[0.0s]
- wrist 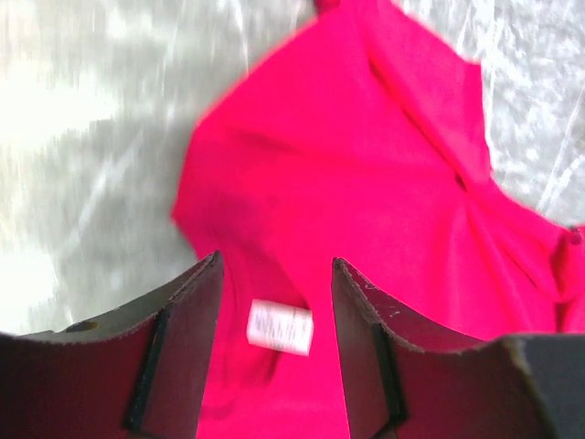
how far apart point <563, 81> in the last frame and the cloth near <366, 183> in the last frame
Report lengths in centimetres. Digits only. 26.9
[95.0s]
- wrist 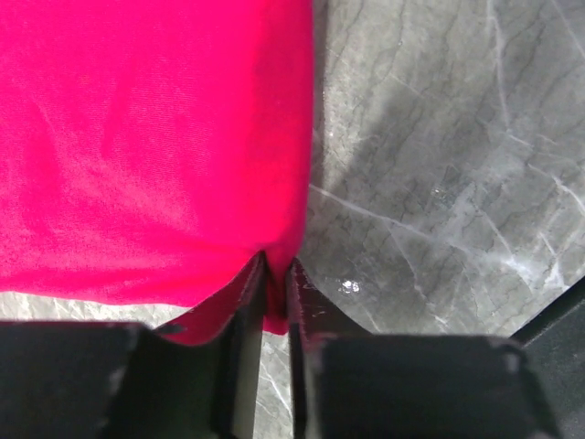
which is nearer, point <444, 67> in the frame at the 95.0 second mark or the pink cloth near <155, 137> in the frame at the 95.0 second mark point <444, 67> in the frame at the 95.0 second mark
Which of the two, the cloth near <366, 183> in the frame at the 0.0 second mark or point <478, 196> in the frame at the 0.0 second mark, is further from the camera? point <478, 196> in the frame at the 0.0 second mark
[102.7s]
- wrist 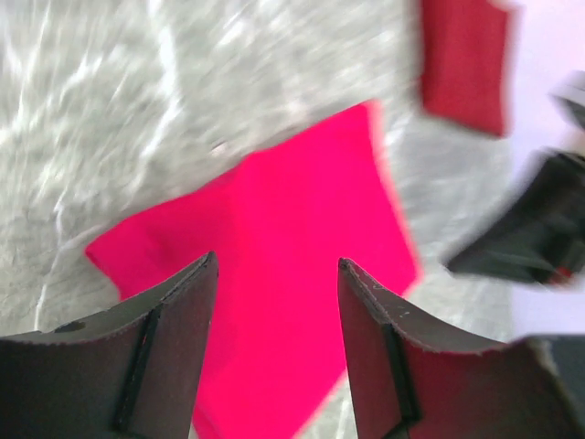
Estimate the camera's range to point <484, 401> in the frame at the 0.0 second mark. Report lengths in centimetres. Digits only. 3.9
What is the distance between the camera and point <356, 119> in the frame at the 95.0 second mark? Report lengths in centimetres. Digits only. 12.4
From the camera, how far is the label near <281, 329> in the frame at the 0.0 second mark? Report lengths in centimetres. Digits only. 24.1
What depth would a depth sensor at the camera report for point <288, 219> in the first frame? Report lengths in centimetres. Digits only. 23.8
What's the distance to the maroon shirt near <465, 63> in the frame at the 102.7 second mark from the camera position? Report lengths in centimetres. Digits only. 46.6
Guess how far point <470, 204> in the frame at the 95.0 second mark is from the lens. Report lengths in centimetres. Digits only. 12.4
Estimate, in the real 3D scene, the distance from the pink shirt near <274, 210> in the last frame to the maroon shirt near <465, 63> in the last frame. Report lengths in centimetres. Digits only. 37.0
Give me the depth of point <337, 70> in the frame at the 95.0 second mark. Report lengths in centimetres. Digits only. 12.0
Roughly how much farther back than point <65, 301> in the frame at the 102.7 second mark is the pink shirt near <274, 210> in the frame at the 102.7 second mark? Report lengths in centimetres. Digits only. 6.6
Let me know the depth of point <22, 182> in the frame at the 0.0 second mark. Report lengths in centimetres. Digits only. 17.1
